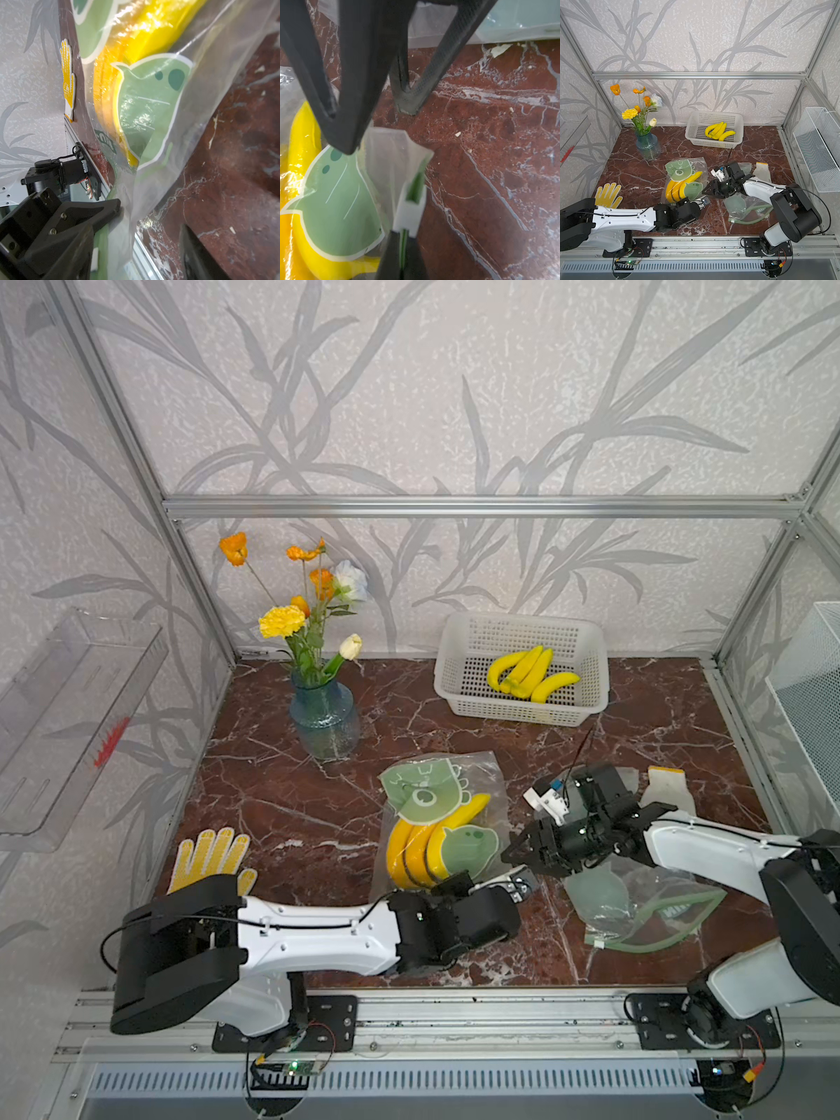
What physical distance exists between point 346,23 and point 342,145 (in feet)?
0.139

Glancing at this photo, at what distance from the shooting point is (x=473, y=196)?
0.148 m

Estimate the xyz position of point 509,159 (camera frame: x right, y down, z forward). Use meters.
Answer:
(0.068, 0.014, 0.145)

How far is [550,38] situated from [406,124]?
0.136 meters

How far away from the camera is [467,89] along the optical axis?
0.544ft

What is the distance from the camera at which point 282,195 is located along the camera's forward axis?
0.502 ft

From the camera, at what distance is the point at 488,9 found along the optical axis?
85 mm

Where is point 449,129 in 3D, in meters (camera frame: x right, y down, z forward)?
(0.025, -0.009, 0.164)

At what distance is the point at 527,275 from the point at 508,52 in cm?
15.9

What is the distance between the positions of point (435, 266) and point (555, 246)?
0.275 feet

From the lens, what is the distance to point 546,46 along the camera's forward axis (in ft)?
0.497

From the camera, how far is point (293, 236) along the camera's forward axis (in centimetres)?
14.2

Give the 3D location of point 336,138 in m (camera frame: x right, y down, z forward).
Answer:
(-0.033, -0.001, 0.067)

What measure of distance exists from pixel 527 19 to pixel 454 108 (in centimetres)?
9.2

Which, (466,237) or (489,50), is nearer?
(466,237)

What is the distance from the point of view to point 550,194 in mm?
133

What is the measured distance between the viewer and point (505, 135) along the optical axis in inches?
5.86

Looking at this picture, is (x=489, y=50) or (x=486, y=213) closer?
(x=486, y=213)

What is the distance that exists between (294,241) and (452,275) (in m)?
0.131

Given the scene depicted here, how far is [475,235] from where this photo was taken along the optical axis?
14.2 centimetres
